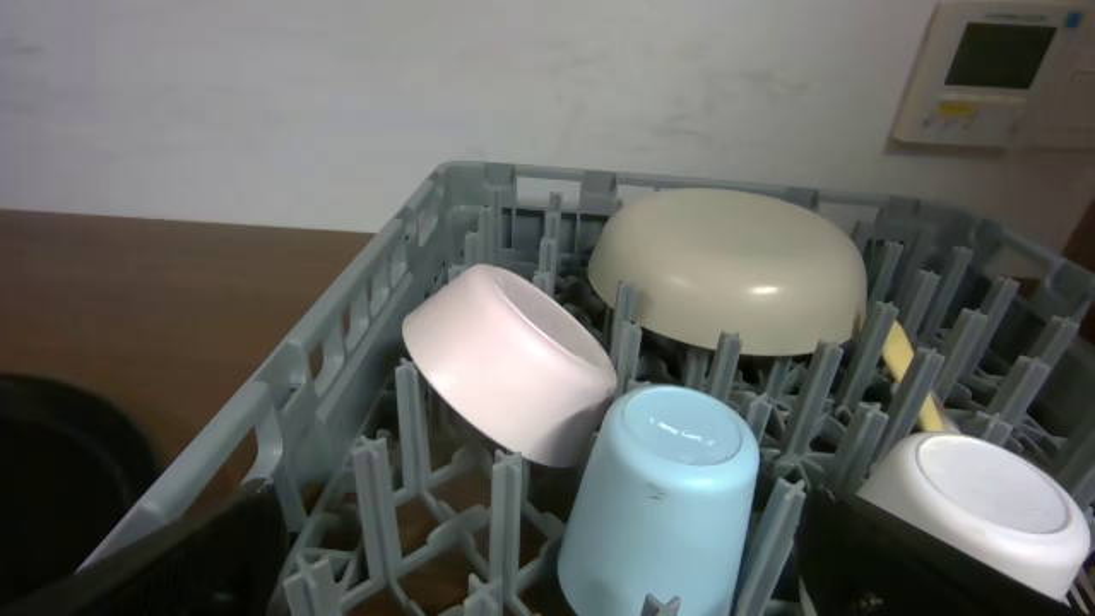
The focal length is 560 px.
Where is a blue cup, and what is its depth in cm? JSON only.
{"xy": [659, 497], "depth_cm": 18.8}
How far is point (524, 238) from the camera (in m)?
0.557
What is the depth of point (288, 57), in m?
0.545
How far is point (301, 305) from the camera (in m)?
0.483
